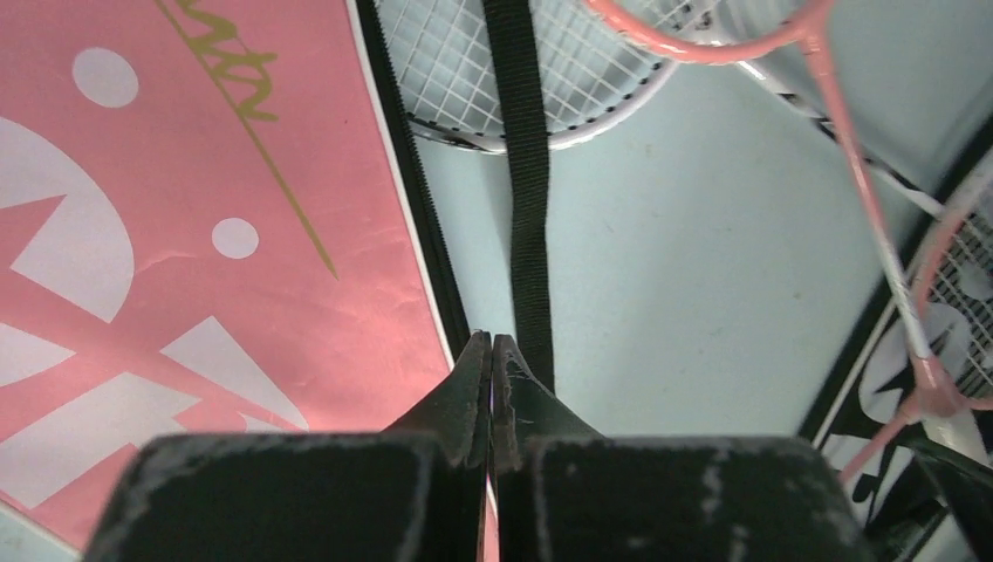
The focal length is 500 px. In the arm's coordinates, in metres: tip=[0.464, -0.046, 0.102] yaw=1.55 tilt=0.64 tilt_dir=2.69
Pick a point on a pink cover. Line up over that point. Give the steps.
Pink cover: at (216, 307)
Spot straight below the gripper: (441, 272)
Error right in the image ≈ -0.091 m
Error up in the image ≈ -0.008 m
Image right, in the arm's axes = (cos(yaw), sin(yaw)) = (cos(1.55), sin(1.55)) = (0.021, 1.000)
Image up, in the arm's axes = (-sin(yaw), cos(yaw)) = (-1.000, 0.021)
Move = error right × image right + error up × image up = -0.091 × (0.021, 1.000) + (-0.008) × (-1.000, 0.021) = (0.006, -0.091) m
New position = tip + move = (0.464, -0.046) + (0.006, -0.091) = (0.470, -0.137) m
Length of the move = √(0.006² + (-0.091)²) = 0.091 m
Lined up to begin with (within 0.02 m)? 0.091 ≥ 0.02, so no
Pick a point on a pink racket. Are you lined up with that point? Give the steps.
Pink racket: at (932, 404)
Spot straight below the gripper: (441, 272)
Error right in the image ≈ 0.305 m
Error up in the image ≈ -0.108 m
Image right, in the arm's axes = (cos(yaw), sin(yaw)) = (cos(1.55), sin(1.55)) = (0.021, 1.000)
Image up, in the arm's axes = (-sin(yaw), cos(yaw)) = (-1.000, 0.021)
Move = error right × image right + error up × image up = 0.305 × (0.021, 1.000) + (-0.108) × (-1.000, 0.021) = (0.114, 0.303) m
New position = tip + move = (0.464, -0.046) + (0.114, 0.303) = (0.578, 0.257) m
Length of the move = √(0.114² + 0.303²) = 0.324 m
Lined up (within 0.02 m)? 0.324 ≥ 0.02, so no
